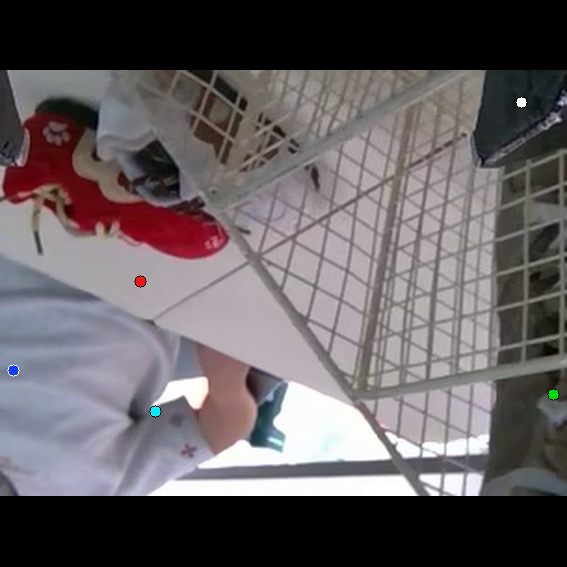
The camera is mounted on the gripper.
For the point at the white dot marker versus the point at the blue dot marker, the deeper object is the point at the blue dot marker.
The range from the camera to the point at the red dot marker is 0.719 meters.
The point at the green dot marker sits 0.185 meters from the camera.
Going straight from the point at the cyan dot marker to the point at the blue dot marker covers 0.199 meters.
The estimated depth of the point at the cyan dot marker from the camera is 1.044 meters.
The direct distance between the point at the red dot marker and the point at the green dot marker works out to 0.573 meters.
